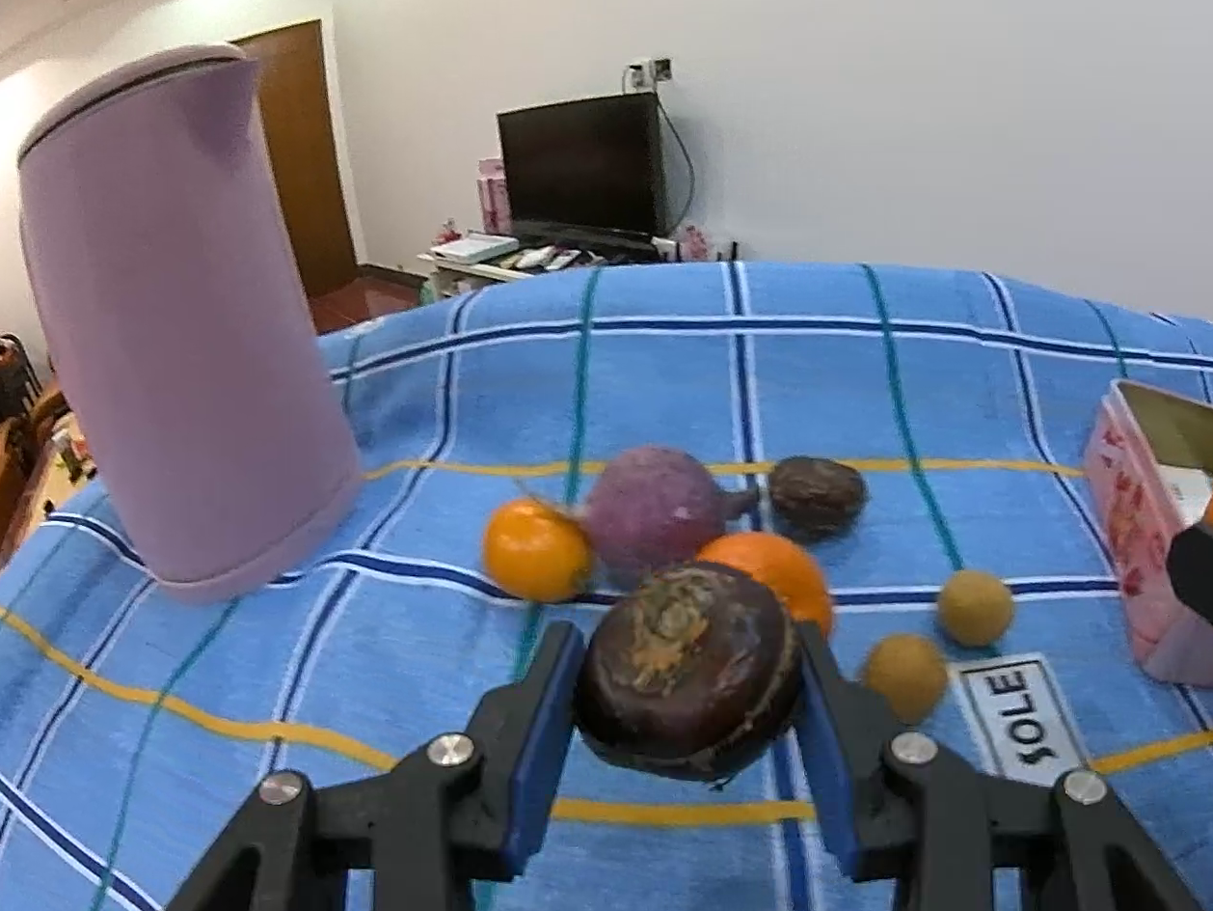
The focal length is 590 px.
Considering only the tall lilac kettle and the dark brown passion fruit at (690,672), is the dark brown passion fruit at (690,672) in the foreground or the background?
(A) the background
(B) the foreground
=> B
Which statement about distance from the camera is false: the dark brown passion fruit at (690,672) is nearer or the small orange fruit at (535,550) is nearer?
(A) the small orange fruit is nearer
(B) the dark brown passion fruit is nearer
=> A
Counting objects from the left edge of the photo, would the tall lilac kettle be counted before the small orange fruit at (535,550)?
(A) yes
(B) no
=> A
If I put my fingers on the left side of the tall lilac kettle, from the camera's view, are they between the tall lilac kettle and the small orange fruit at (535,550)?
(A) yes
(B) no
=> B
